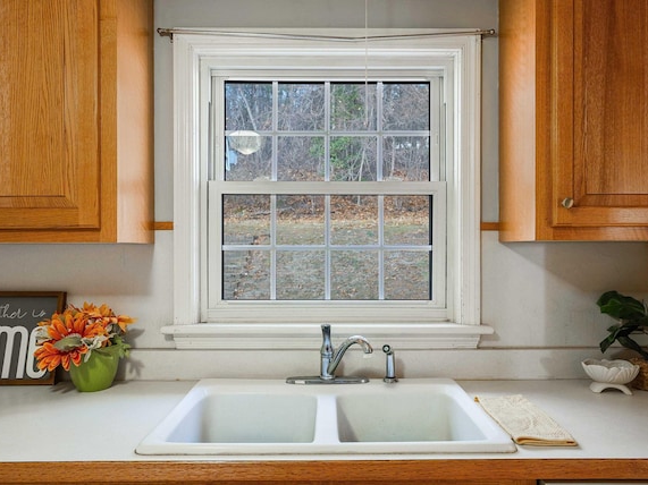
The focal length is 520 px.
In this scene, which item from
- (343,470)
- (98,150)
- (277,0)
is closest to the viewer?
(343,470)

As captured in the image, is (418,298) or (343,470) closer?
(343,470)

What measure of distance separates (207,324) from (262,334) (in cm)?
20

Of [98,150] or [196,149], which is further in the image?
[196,149]

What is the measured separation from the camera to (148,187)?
5.83ft

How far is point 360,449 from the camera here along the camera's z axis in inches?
46.6

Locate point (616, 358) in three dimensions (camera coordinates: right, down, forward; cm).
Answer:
(104, 41, 183)

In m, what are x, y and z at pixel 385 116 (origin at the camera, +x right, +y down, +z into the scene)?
(0.23, -0.48, 1.97)

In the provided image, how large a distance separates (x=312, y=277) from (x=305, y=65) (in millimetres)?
782

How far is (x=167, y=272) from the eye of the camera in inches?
72.2

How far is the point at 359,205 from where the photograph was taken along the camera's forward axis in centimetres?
196

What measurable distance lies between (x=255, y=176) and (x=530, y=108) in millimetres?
985

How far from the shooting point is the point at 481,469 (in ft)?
3.78

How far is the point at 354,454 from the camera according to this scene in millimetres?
1176

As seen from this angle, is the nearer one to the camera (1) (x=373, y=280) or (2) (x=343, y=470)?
(2) (x=343, y=470)

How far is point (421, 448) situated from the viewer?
119cm

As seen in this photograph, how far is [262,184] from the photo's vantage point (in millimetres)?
1916

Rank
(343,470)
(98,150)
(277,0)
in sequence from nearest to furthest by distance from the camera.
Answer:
(343,470) < (98,150) < (277,0)

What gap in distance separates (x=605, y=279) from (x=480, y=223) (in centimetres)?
49

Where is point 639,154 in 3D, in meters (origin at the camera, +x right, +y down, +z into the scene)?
(0.90, -0.25, 1.47)

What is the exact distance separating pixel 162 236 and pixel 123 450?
82 cm

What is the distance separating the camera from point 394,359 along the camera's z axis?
5.75 ft

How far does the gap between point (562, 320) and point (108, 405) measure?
152 centimetres
